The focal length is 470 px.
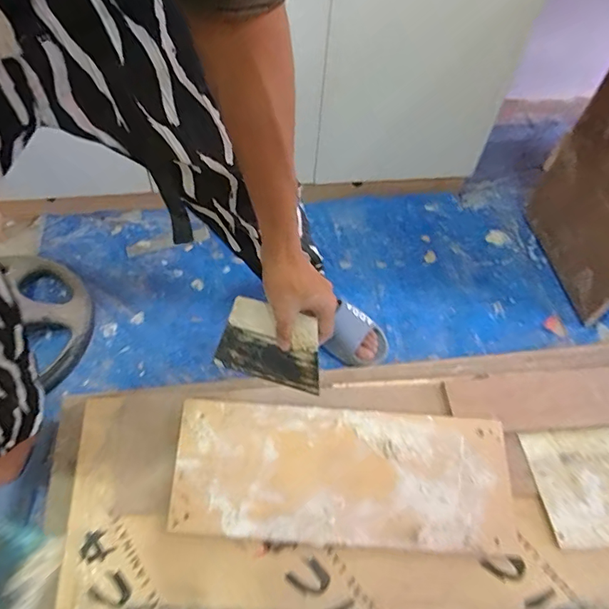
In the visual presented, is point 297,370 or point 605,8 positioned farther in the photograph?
point 605,8

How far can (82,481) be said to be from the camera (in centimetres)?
72.8

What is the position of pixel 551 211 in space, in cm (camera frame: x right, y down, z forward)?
(60.6, -22.4, 124.5)

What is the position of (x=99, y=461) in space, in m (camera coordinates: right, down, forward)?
(-0.347, 0.266, 0.746)

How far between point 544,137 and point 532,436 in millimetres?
1245

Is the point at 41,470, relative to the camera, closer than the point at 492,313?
Yes

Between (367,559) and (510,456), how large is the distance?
0.297 meters

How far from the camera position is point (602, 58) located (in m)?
1.328

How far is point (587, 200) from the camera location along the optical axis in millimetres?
1127

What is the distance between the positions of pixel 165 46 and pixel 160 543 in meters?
0.671

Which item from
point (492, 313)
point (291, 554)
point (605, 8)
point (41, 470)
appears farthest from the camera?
point (605, 8)

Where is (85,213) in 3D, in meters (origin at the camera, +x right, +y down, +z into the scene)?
(-0.602, -0.247, 1.253)

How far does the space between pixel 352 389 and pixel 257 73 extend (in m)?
0.616

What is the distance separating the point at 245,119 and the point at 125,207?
0.982 m

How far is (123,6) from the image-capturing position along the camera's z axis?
452 millimetres

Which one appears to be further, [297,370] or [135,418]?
[135,418]

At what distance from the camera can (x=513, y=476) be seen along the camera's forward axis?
30.95 inches

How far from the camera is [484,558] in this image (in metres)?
0.720

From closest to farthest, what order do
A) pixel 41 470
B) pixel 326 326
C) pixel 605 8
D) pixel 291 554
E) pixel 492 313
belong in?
pixel 326 326
pixel 291 554
pixel 41 470
pixel 492 313
pixel 605 8

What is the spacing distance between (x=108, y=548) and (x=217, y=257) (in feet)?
2.386

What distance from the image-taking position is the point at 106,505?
70.8 cm

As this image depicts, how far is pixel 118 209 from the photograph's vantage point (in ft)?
4.170

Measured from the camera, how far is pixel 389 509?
73.1 cm
